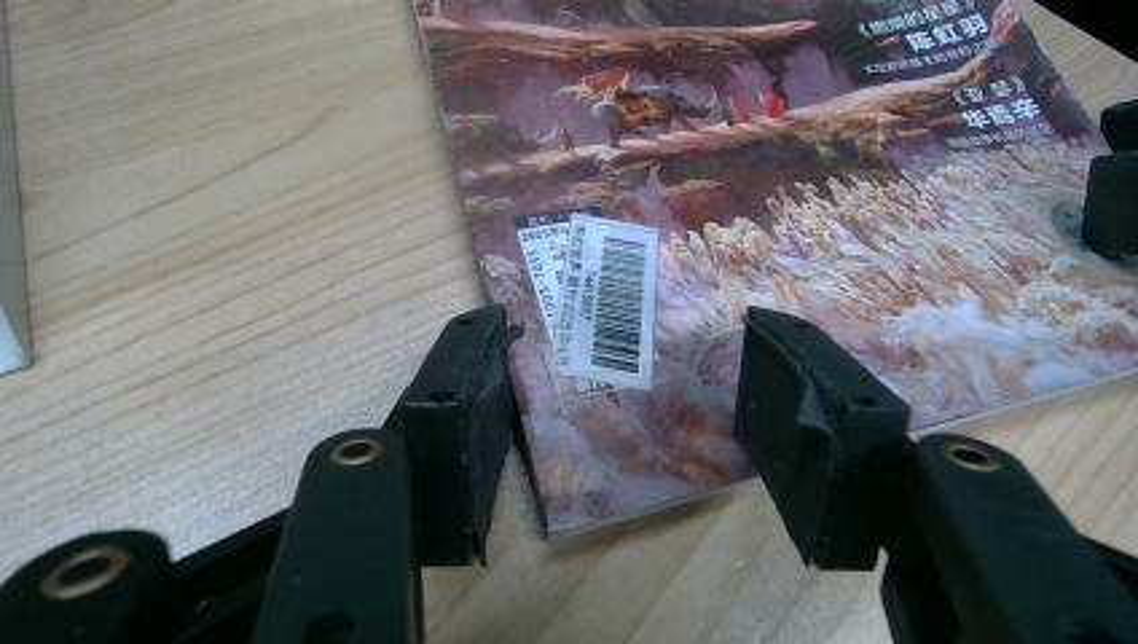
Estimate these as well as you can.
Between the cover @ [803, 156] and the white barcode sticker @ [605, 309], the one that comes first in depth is the white barcode sticker.
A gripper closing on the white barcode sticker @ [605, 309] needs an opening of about 1.7 cm.
